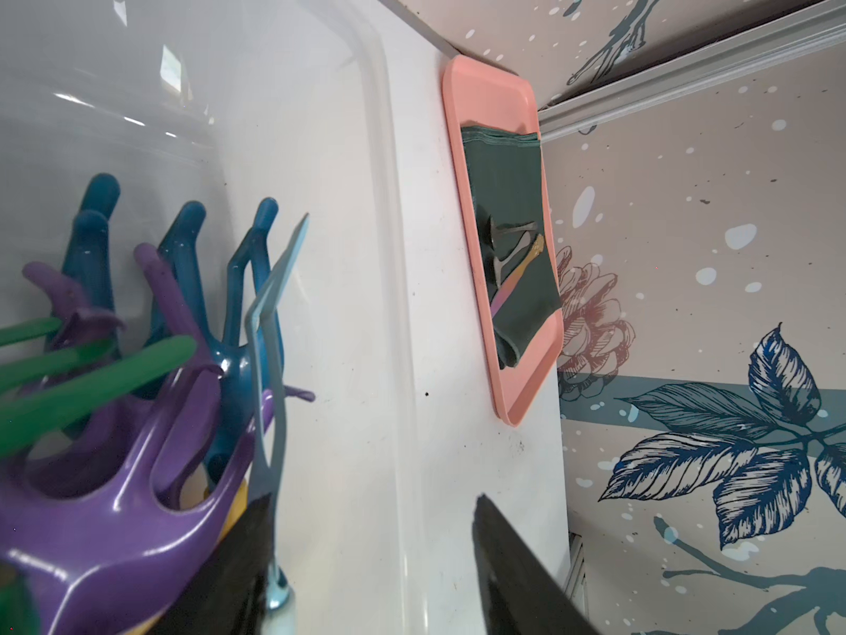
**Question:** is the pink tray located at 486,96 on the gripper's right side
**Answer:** yes

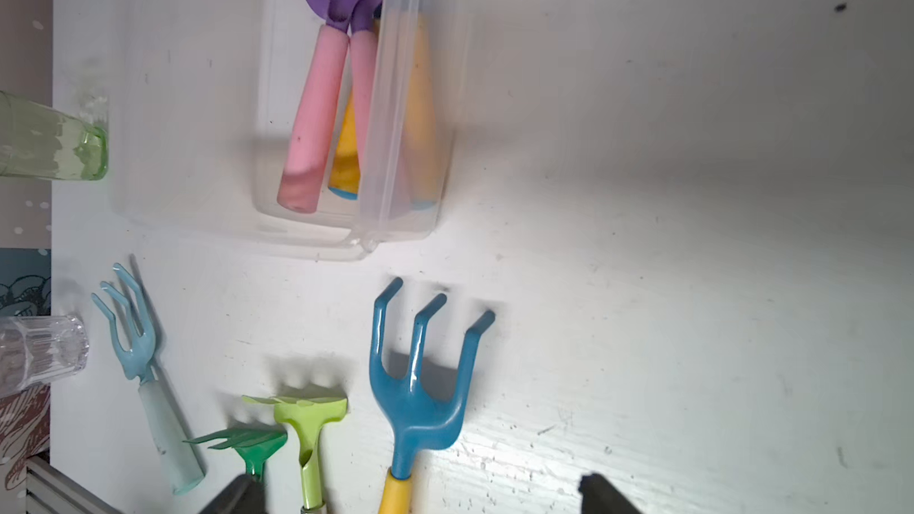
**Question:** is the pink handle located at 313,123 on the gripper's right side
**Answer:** no

